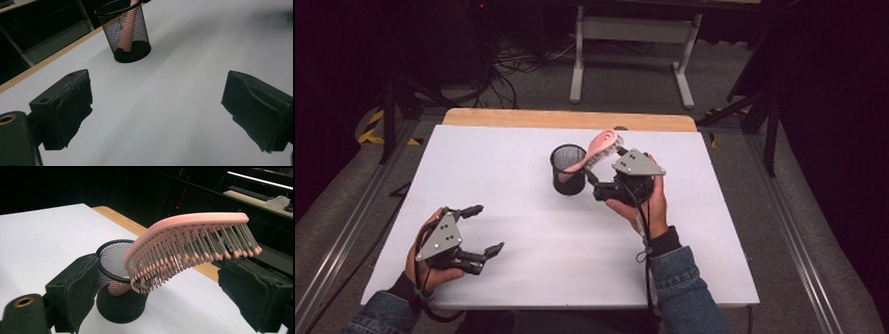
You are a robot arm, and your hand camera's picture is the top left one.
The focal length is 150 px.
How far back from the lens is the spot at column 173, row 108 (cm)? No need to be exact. Around 20 centimeters.
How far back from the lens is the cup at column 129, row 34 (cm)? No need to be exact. Around 27 centimeters.
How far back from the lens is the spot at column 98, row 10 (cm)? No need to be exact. Around 27 centimeters.
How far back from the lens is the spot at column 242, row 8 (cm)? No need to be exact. Around 39 centimeters.
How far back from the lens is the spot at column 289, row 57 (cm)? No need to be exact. Around 22 centimeters.
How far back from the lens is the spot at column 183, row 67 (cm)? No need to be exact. Around 26 centimeters.
